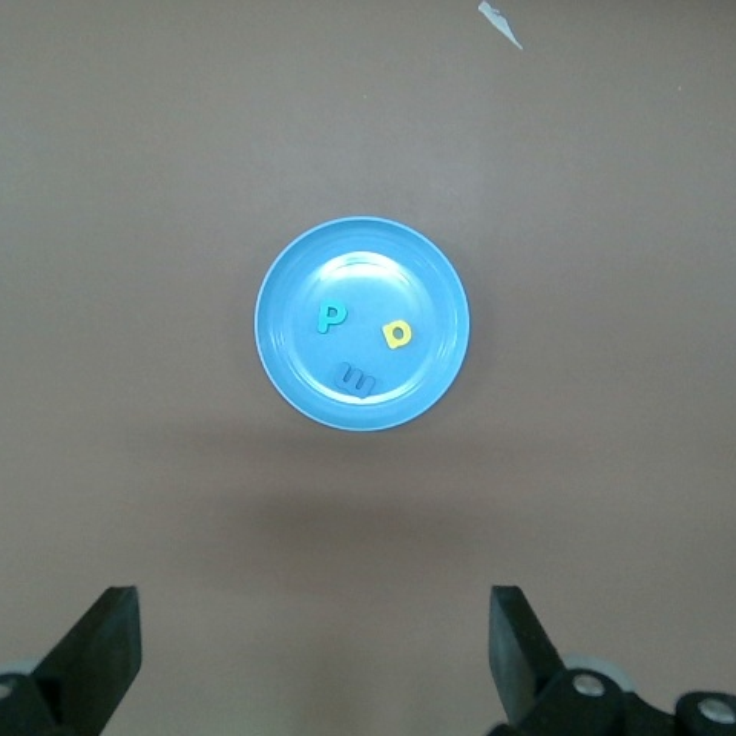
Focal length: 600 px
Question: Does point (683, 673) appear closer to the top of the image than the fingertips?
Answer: No.

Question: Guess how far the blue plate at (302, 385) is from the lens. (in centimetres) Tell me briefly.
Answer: Around 56.4 cm.

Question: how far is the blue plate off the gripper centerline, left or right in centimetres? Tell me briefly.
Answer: Roughly 3.9 cm left for the blue plate.

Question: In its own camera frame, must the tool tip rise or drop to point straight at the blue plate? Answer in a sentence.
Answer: Shift up, then it points at the blue plate.

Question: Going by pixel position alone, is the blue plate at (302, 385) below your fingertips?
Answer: No.

